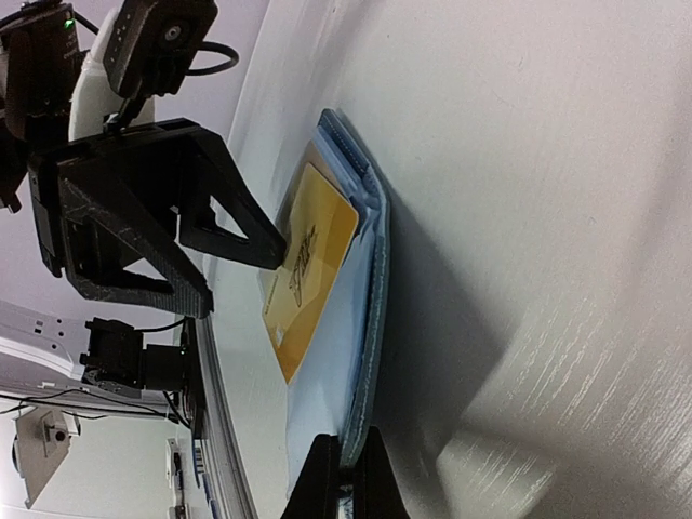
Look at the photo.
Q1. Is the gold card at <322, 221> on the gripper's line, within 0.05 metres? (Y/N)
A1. Y

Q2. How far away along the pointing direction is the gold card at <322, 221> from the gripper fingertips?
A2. 71 millimetres

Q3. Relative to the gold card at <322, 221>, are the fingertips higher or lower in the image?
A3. lower

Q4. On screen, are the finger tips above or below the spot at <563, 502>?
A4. above

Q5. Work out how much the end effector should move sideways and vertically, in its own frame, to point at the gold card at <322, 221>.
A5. left: 4 millimetres, then up: 39 millimetres

